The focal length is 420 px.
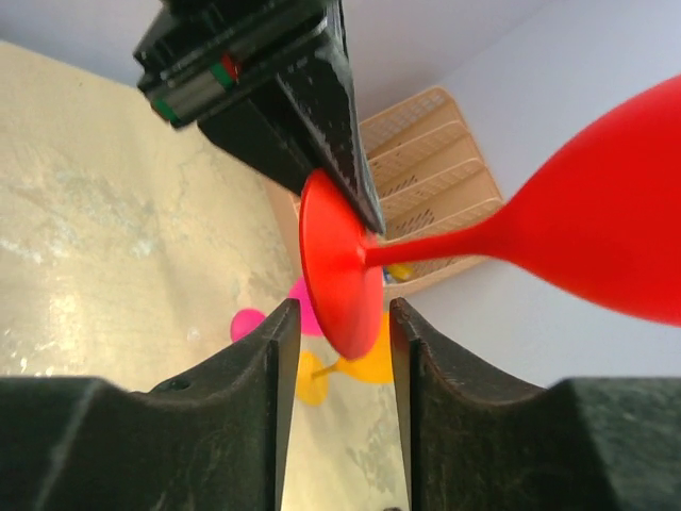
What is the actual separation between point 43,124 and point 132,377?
0.905 ft

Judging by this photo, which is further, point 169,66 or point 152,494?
point 169,66

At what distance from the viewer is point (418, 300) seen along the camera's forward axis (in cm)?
88.0

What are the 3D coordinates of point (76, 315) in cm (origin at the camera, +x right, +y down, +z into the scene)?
(-24.3, 4.9, 37.0)

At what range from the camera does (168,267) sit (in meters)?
0.47

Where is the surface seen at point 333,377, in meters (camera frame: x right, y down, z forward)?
(-0.021, 0.170, 0.610)

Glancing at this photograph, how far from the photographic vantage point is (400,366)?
11.5cm

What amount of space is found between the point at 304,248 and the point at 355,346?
1.67 inches

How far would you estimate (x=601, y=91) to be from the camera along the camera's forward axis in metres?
0.71

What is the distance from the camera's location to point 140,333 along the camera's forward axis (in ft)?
1.34

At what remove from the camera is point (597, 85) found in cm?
71.0

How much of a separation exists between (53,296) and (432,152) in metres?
0.69

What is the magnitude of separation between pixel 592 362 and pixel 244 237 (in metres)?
0.61

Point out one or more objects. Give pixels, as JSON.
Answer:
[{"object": "pink glass", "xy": [252, 323]}]

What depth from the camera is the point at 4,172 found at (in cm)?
37.5

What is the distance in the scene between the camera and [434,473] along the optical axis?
0.242ft

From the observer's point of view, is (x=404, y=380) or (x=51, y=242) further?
(x=51, y=242)

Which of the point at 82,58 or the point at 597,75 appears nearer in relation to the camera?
the point at 82,58
